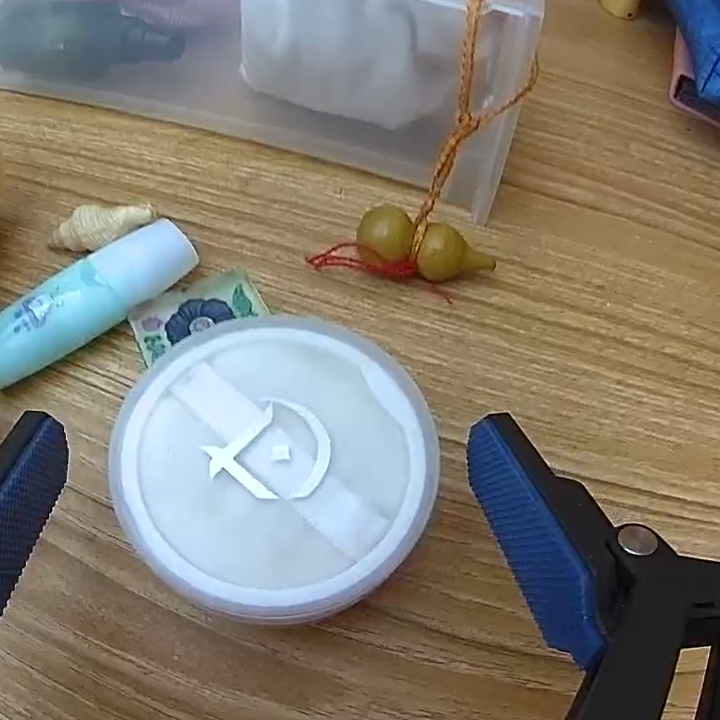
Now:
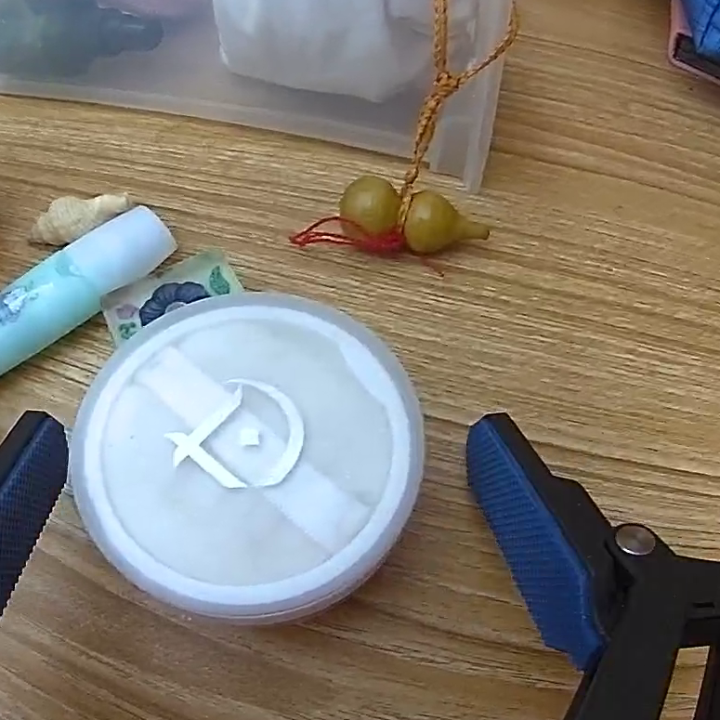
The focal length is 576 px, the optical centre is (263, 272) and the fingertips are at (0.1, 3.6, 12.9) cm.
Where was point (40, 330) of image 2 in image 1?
[65, 336]
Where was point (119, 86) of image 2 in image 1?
[138, 94]
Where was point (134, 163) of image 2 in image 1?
[152, 173]
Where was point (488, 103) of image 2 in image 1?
[502, 141]
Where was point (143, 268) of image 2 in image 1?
[167, 282]
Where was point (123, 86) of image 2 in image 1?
[141, 94]
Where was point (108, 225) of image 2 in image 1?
[132, 236]
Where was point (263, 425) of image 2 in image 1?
[292, 442]
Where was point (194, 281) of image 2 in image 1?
[218, 298]
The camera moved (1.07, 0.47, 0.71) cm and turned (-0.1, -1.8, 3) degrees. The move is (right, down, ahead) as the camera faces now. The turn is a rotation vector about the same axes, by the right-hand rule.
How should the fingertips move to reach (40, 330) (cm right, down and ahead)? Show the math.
In image 1: (65, 336)
Lens distortion: small
Corrected for the turn = (65, 336) rotated by (0.1, 1.8, -3) degrees = (89, 344)
Parallax in x = 89 - 40 = 49 px
Pixels from centre = 89 - 263 = -174 px
Depth = (focal length * move right - pixels from centre * move ahead) / parallax = (576 * 1.07 - (-174) * 0.71) / 49 = (616.32 - (-123.54)) / 49 = 739.86 / 49 = 15.1 cm
Right of the camera: about -6.2 cm
Down from the camera: about 1.6 cm
Offset = (right, down, depth) - fingertips = (-6.2, 1.6, 15.1) - (0.1, 3.6, 12.9) = (-6.3, -2.0, 2.2) cm
Between the fingers? no
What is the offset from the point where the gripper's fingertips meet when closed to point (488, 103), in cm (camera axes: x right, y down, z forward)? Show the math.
In image 1: (502, 141)
Lens distortion: significant, but it mostly cancels in the depth
Corrected for the turn = (502, 141) rotated by (0.1, 1.8, -3) degrees = (516, 125)
Parallax in x = 516 - 488 = 28 px
Pixels from centre = 516 - 263 = 253 px
Depth = (focal length * move right - pixels from centre * move ahead) / parallax = (576 * 1.07 - 253 * 0.71) / 28 = (616.32 - 179.63) / 28 = 436.69 / 28 = 15.6 cm
Right of the camera: about 6.7 cm
Down from the camera: about -5.0 cm
Offset = (right, down, depth) - fingertips = (6.7, -5.0, 15.6) - (0.1, 3.6, 12.9) = (6.6, -8.6, 2.7) cm
Between the fingers? no
